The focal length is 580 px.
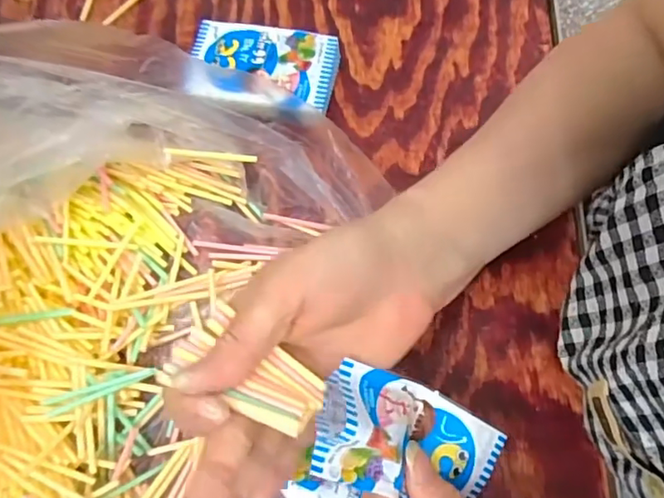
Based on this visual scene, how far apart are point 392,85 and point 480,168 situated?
185 mm

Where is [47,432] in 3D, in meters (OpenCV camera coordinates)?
(-0.163, 0.106, 0.344)

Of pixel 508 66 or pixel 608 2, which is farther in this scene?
pixel 608 2

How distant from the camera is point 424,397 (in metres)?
0.280

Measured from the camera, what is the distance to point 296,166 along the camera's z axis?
39.7cm

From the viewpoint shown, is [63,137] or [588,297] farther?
[63,137]

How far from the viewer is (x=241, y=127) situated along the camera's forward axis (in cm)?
38.4

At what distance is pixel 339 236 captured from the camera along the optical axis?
0.253 metres

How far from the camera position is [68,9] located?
0.492 meters

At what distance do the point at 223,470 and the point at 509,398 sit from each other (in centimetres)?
20.7

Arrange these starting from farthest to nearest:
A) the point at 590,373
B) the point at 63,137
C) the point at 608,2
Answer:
the point at 608,2 > the point at 63,137 > the point at 590,373

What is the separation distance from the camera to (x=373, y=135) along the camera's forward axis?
0.429 m

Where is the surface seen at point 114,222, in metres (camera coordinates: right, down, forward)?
(-0.148, -0.018, 0.405)

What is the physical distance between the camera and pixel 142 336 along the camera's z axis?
1.226ft

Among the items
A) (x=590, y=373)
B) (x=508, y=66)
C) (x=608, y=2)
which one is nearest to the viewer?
(x=590, y=373)

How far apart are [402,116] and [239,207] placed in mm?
140

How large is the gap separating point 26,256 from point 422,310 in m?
0.262

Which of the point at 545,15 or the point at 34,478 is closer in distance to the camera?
the point at 34,478

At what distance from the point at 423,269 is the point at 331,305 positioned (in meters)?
0.049

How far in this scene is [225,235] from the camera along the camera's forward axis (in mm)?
407

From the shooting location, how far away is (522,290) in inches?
15.15

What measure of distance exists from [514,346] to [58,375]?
0.936 feet

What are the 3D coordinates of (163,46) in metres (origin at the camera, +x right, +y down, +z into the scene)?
(-0.096, -0.117, 0.340)
